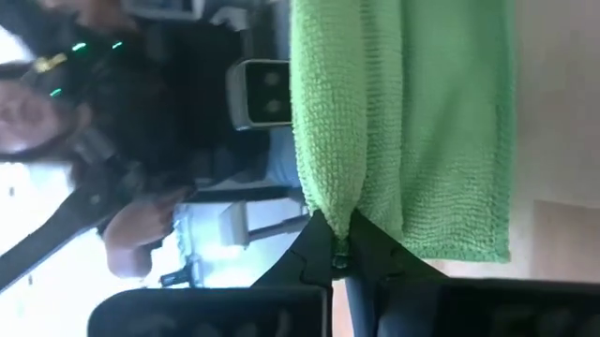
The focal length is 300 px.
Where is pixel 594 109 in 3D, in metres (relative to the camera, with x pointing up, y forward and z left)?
(0.019, 0.094, -0.092)

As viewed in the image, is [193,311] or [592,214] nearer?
[193,311]

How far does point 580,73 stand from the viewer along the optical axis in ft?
0.31

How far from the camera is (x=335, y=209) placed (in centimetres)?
9.6

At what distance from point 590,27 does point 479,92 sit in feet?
0.11

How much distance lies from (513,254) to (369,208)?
0.07 meters

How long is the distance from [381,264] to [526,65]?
0.10 meters

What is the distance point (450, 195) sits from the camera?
0.11 meters

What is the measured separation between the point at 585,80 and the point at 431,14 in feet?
0.18

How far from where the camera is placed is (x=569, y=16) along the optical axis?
0.10 meters

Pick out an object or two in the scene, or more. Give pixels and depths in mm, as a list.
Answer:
- table [558, 112]: 102 mm
- towel [330, 211]: 96 mm

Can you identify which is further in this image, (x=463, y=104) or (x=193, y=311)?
(x=463, y=104)

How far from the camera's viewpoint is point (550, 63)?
10.2cm

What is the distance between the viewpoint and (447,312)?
0.124 ft

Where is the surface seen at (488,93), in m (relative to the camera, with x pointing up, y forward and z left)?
(0.029, 0.112, -0.071)

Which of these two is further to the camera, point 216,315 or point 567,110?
point 567,110

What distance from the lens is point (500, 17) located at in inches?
4.30

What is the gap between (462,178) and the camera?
0.366 ft
